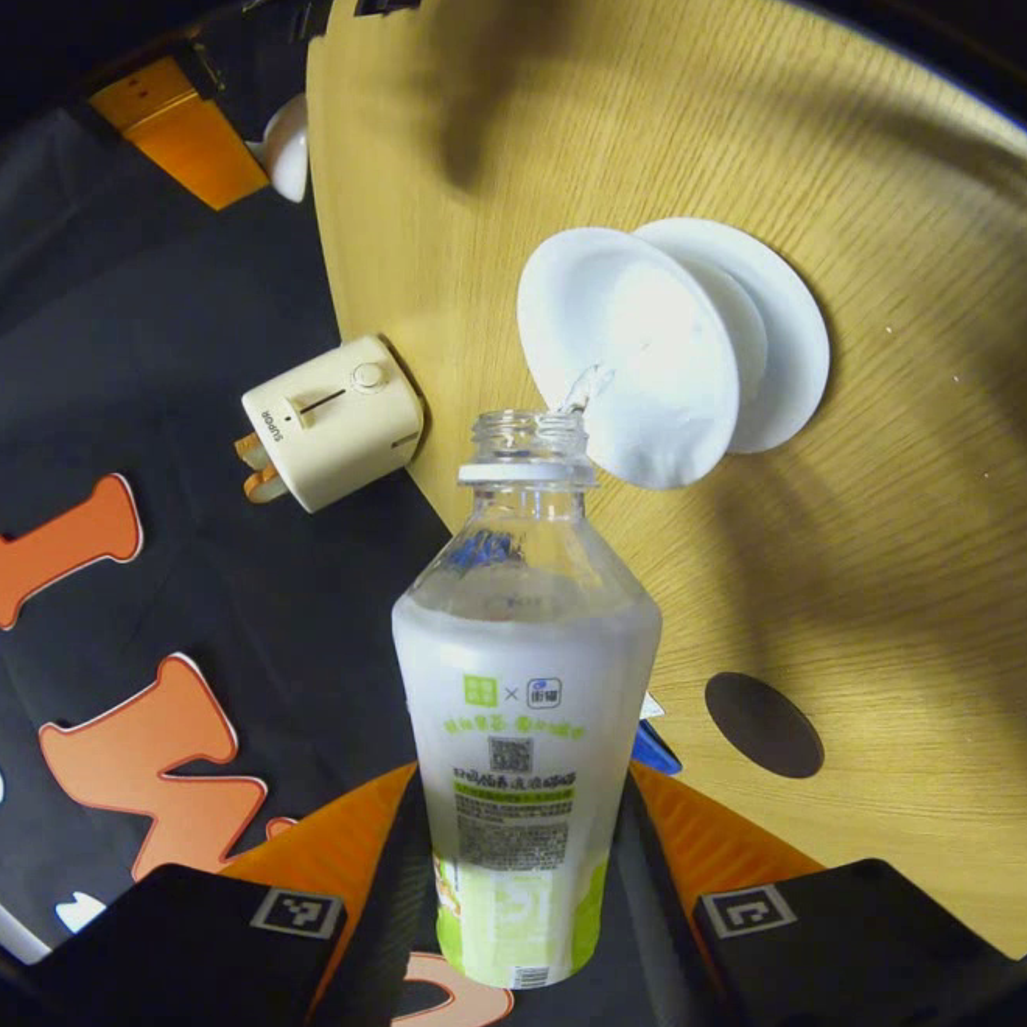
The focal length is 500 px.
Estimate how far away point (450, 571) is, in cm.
10.3
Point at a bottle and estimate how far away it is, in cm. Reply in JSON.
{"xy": [525, 620], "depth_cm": 9.0}
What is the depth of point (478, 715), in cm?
9.2
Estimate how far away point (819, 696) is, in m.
0.246
